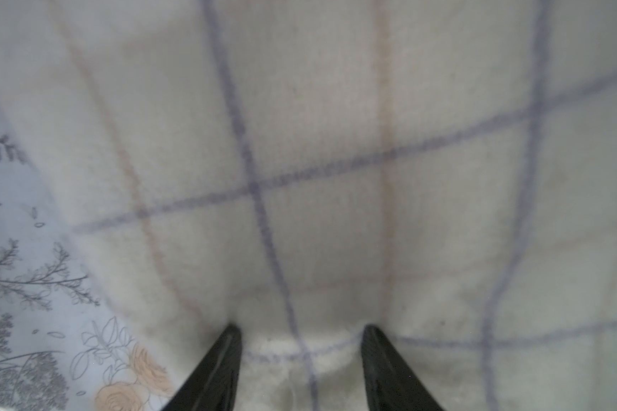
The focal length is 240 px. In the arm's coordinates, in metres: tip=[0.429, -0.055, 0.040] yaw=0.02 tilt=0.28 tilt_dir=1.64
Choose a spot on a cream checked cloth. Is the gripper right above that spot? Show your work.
Cream checked cloth: at (312, 161)
Where the gripper would land: (302, 337)
Offset right in the picture ≈ 0.002 m
Offset up in the picture ≈ 0.065 m
Picture right, in the arm's axes = (cos(yaw), sin(yaw)) = (cos(0.02), sin(0.02)) = (1.000, 0.020)
Picture up, in the arm's axes = (-sin(yaw), cos(yaw)) = (-0.020, 1.000)
Move = offset right · picture right + offset up · picture up = 0.002 · (1.000, 0.020) + 0.065 · (-0.020, 1.000) = (0.001, 0.065) m
Target = tip + move = (0.429, -0.055) + (0.001, 0.065) = (0.430, 0.010) m
Length of the move = √(0.001² + 0.065²) = 0.065 m
Lined up (within 0.02 m)? 0.065 ≥ 0.02, so no
